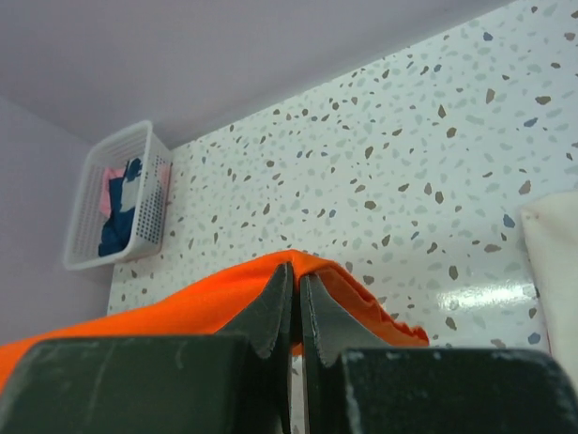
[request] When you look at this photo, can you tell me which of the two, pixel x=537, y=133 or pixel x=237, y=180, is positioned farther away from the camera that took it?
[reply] Pixel x=237, y=180
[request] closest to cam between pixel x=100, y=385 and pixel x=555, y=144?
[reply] Pixel x=100, y=385
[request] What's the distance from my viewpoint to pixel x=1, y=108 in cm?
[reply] 85.3 cm
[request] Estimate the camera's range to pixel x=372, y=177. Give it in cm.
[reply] 64.1 cm
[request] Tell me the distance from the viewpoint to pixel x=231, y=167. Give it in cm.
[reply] 84.0 cm
